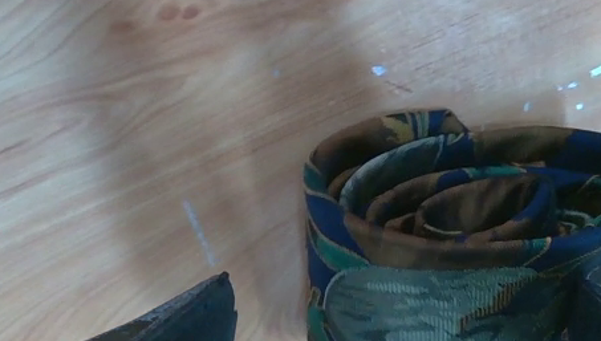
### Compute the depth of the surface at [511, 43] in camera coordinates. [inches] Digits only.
6.4

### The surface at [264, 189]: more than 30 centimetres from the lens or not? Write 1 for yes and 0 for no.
0

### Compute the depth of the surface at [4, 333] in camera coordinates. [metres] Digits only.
0.183

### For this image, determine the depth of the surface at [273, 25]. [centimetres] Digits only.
15.7

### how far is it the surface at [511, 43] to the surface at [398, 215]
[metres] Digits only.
0.064

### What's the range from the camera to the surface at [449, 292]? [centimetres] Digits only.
11.8

